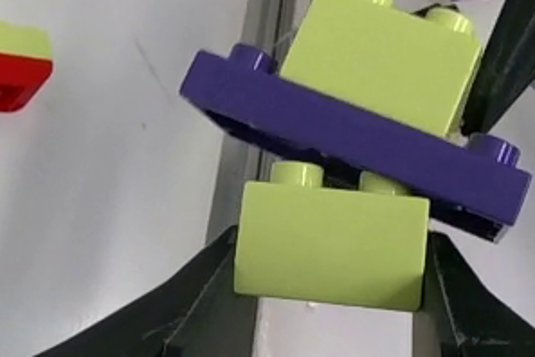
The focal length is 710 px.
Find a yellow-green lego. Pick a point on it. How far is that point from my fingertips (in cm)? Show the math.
Where the fingertips would meet: at (320, 248), depth ≈ 14.9 cm
Yellow-green lego: at (323, 244), depth ≈ 12.0 cm
Forward = object depth − fingertip depth = 12.0 − 14.9 = -2.9 cm
Right of the fingertips ≈ 0.2 cm
Down from the fingertips ≈ -0.4 cm
Total distance = √(forward² + right² + down²) = √((-2.9)² + 0.2² + (-0.4)²) = 2.9 cm
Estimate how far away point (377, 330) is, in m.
0.532
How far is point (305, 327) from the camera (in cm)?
48.1
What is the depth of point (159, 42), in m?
0.507
